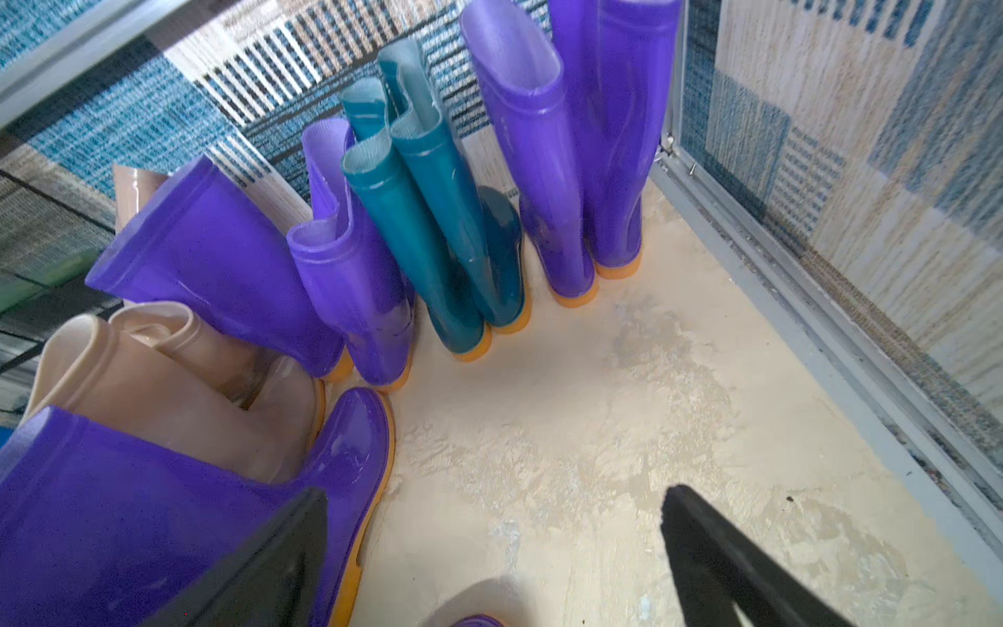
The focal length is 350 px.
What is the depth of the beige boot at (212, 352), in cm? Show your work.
True span ≈ 17.5 cm
Endpoints: (134, 304), (259, 382)
Span in pixels = √((259 − 134)² + (382 − 304)²) = 147 px
Depth = focal length × true span ÷ span in pixels = 350 × 17.5 ÷ 147 = 41.7 cm
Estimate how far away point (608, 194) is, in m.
0.35
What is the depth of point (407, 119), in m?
0.24
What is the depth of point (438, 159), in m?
0.25
